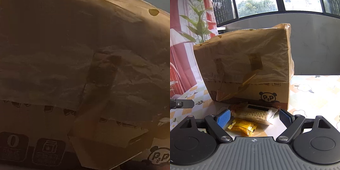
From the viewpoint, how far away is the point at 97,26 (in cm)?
21.9

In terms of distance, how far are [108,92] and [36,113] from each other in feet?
0.26

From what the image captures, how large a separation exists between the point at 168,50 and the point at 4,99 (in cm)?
17.8

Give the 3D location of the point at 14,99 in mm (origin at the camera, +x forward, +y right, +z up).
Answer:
(237, -72, -14)

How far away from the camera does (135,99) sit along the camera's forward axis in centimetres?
26.1

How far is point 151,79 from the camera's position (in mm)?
255

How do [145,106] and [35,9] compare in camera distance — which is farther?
[145,106]

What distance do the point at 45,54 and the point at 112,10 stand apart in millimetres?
76

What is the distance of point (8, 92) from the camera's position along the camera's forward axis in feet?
0.77

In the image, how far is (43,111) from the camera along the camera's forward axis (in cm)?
25.1

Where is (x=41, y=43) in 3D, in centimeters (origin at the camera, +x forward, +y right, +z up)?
(21.9, -3.9, 4.0)

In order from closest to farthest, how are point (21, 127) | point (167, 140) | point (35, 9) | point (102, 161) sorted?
point (35, 9) → point (102, 161) → point (21, 127) → point (167, 140)

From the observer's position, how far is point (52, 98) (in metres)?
0.24

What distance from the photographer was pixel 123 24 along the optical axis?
8.75 inches

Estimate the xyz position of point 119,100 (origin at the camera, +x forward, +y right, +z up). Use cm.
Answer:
(25.7, 3.7, -1.6)

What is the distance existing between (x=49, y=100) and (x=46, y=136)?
48mm

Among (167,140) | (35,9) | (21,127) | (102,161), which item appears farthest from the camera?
(167,140)

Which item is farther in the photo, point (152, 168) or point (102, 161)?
point (152, 168)

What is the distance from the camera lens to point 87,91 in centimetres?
24.7

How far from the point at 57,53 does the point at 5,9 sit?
64mm

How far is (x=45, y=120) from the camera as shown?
25.6 centimetres

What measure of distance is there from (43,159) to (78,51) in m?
0.14

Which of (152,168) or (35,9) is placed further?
(152,168)
